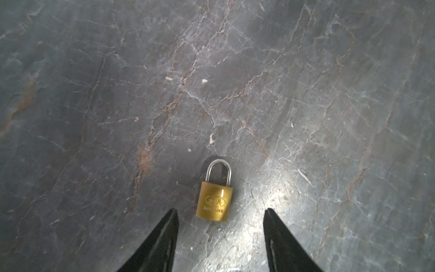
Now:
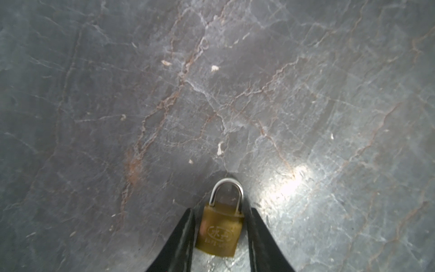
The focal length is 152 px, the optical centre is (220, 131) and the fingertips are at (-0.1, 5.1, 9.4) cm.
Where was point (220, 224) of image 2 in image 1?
[215, 194]
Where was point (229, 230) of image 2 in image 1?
[222, 197]
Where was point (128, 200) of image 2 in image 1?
[140, 185]
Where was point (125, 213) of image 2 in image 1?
[137, 196]
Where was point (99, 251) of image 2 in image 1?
[115, 231]
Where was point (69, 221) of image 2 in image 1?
[89, 206]
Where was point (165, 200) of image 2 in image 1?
[170, 182]
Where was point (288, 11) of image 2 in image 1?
[253, 42]
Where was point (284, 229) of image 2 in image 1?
[264, 198]
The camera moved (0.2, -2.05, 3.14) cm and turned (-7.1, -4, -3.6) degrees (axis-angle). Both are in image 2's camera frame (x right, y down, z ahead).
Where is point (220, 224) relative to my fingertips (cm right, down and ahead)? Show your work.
Match in image 1: (215, 194)
Lens distortion: small
Without the rotation = (215, 194) rotated by (7.1, 4, 3.6) degrees = (222, 173)
Disparity in y = 173 - 224 = -51 px
Pixels from centre = 173 - 131 = 42 px
Depth = (focal length * move down - pixels from centre * move ahead) / disparity = (152 * (-2.05) - 42 * 3.14) / (-51) = (-311.6 - 131.88) / (-51) = -443.48 / (-51) = 8.7 cm
Right of the camera ≈ 0.0 cm
Down from the camera ≈ 5.0 cm
Offset = (right, down, depth) - fingertips = (0.0, 5.0, 8.7) - (-0.1, 5.1, 9.4) = (0.1, -0.1, -0.7) cm
Between the fingers? yes
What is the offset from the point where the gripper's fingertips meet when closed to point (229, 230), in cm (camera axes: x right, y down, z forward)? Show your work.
Match in image 1: (222, 197)
Lens distortion: small
Without the rotation = (222, 197) rotated by (7.1, 4, 3.6) degrees = (229, 176)
Disparity in y = 176 - 230 = -54 px
Pixels from centre = 176 - 131 = 45 px
Depth = (focal length * move down - pixels from centre * move ahead) / disparity = (152 * (-2.05) - 45 * 3.14) / (-54) = (-311.6 - 141.3) / (-54) = -452.9 / (-54) = 8.4 cm
Right of the camera ≈ 0.5 cm
Down from the camera ≈ 5.1 cm
Offset = (right, down, depth) - fingertips = (0.5, 5.1, 8.4) - (-0.1, 5.1, 9.4) = (0.6, 0.0, -1.0) cm
Between the fingers? yes
